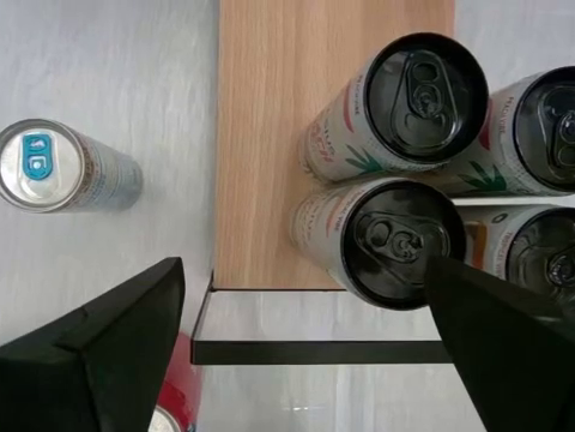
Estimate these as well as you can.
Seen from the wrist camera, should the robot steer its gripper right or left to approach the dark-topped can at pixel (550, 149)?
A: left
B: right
B

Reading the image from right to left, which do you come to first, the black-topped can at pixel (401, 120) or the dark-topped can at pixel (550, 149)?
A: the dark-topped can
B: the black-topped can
A

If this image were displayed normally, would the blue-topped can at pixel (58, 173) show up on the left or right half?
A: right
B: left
B

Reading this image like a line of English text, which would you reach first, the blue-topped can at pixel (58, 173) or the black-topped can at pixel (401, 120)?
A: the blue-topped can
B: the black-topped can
A

